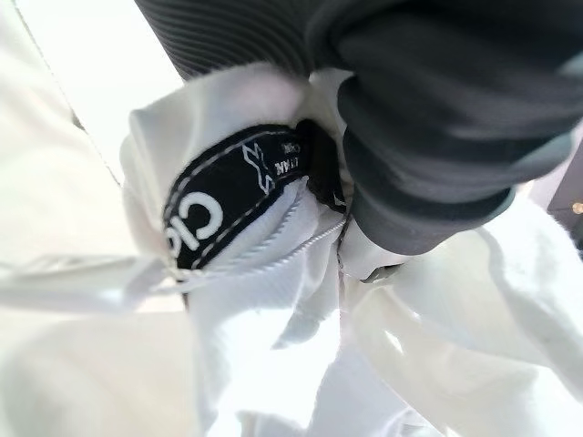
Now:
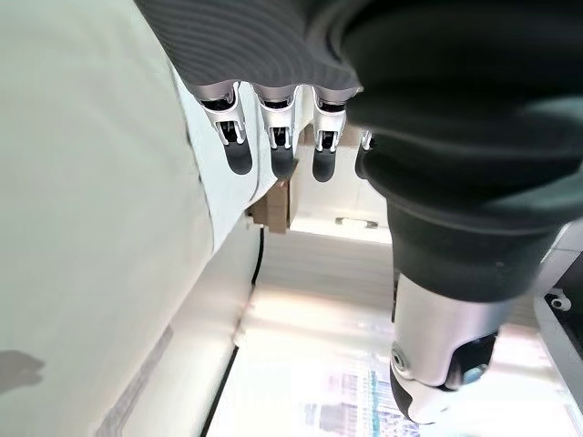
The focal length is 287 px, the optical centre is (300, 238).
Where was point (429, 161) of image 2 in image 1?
on the gripper
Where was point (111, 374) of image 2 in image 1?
out of view
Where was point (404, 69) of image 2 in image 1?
on the gripper
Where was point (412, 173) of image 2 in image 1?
on the gripper
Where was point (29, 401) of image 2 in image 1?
out of view
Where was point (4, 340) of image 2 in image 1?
out of view
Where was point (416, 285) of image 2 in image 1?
on the gripper
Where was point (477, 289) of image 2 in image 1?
on the gripper
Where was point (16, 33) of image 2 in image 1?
out of view
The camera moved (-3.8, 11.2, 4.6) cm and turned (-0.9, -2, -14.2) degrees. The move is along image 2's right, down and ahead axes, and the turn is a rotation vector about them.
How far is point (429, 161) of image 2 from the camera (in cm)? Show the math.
Same point in image 1: it moves with the camera, so can't triangulate
Depth by eye: about 5.5 cm
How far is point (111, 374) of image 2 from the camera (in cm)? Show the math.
Same point in image 1: out of view, so can't triangulate
Depth by eye: about 53.4 cm
